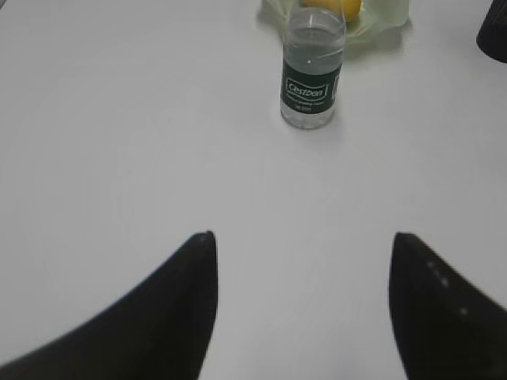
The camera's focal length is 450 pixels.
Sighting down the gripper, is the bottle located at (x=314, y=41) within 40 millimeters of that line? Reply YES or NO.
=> YES
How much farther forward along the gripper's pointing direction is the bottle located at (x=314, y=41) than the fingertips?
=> 309 millimeters or so.
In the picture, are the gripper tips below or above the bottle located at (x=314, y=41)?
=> The gripper tips appear below the bottle located at (x=314, y=41) in the picture.
